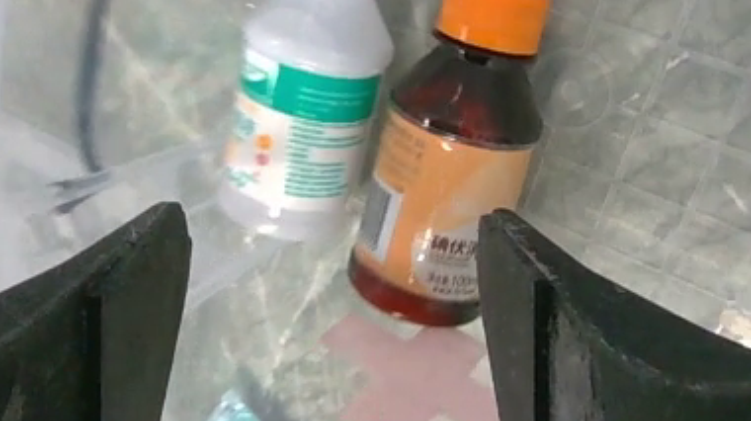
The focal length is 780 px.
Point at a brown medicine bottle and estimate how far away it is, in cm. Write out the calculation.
Position in the image: (463, 119)
Opposite edges: (385, 124), (526, 171)
Size in pixels = sqrt((526 - 385)**2 + (171 - 124)**2) = 149 px
True size ~ 4.0 cm
Depth = focal length * true size / size in pixels = 780 * 4.0 / 149 = 20.9 cm
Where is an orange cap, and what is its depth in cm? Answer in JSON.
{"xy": [491, 10], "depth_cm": 20.2}
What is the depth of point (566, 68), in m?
0.23
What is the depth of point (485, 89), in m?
0.21
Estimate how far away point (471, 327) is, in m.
0.27
